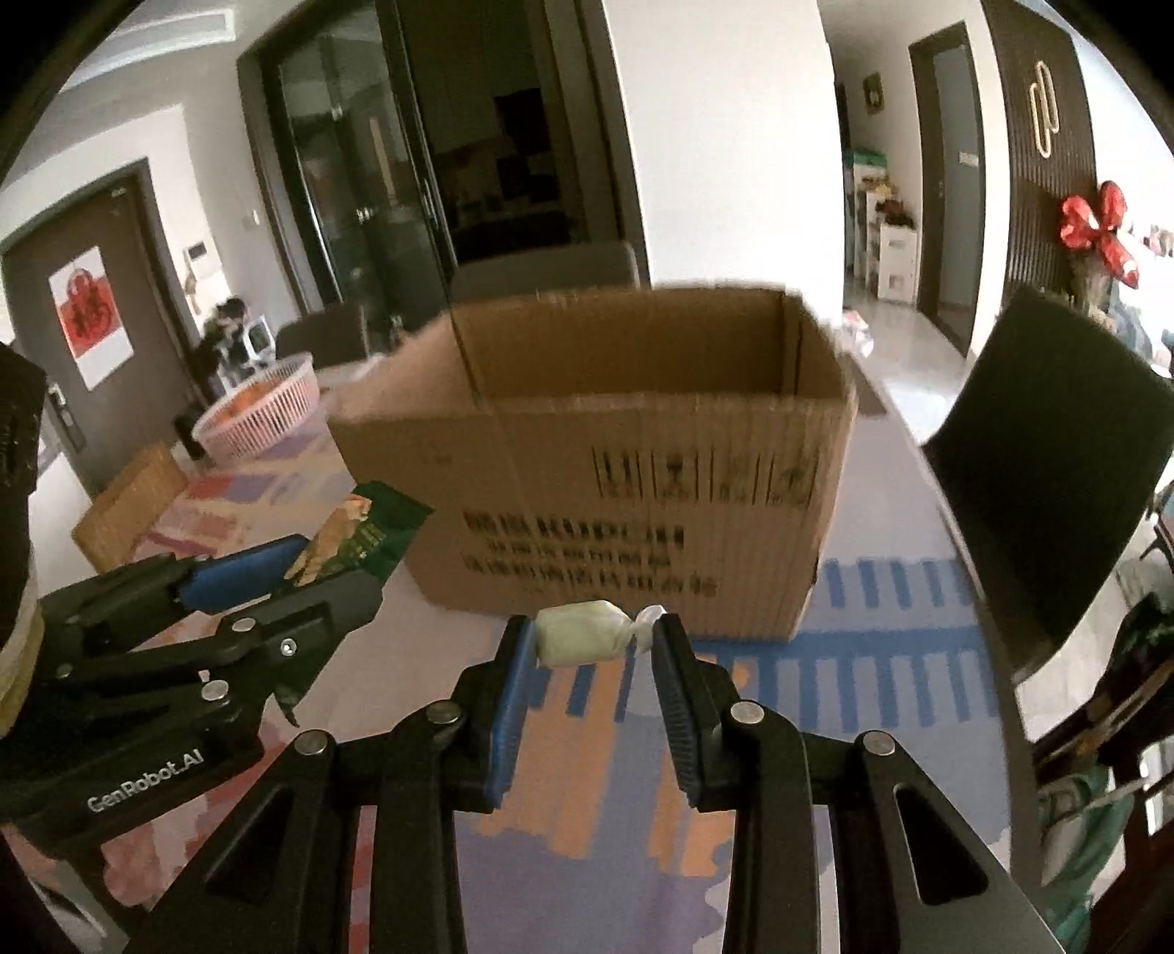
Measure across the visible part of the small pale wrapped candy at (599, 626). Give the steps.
Physical size ≈ 1.8 cm
Edges: (597, 600), (604, 661)
Apparent size = √((604 − 597)² + (661 − 600)²) = 61 px
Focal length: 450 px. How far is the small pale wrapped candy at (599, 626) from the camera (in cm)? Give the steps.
Depth = focal length × physical size ÷ apparent size = 450 × 1.8 ÷ 61 = 13.3 cm
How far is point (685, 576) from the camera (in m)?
0.208
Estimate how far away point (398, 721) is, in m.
0.230
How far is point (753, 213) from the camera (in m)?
1.023
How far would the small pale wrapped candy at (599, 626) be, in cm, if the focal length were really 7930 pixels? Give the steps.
Depth = focal length × physical size ÷ apparent size = 7930 × 1.8 ÷ 61 = 234.0 cm
